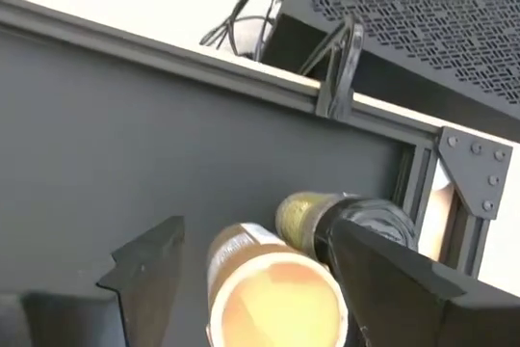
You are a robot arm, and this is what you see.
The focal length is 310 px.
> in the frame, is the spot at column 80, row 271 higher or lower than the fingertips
lower
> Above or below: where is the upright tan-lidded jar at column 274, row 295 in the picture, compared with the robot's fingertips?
below
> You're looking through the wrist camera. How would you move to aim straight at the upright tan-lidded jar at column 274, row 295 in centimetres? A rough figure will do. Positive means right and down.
(1, 4)
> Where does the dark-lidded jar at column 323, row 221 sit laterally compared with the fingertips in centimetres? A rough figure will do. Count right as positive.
3
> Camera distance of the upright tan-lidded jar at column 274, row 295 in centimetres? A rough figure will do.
13
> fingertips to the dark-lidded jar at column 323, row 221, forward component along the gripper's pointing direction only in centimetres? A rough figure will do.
4
